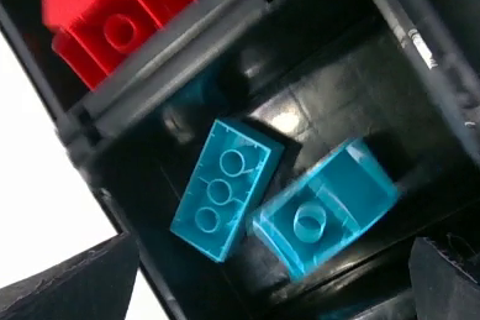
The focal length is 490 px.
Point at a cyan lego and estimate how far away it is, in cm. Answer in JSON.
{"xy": [346, 194], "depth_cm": 20.1}
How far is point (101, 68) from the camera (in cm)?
21.3
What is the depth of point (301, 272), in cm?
21.1
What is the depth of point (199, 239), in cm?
24.0
